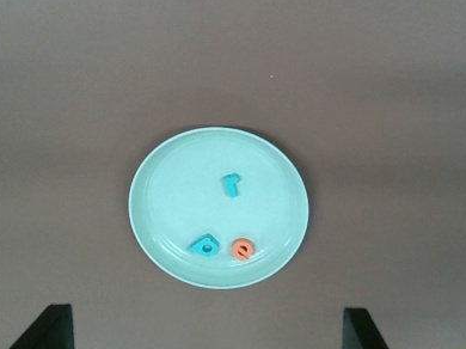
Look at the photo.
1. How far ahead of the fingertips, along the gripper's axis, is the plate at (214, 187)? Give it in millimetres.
Projected onto the approach axis, the distance from the fingertips to the plate comes to 359 mm.
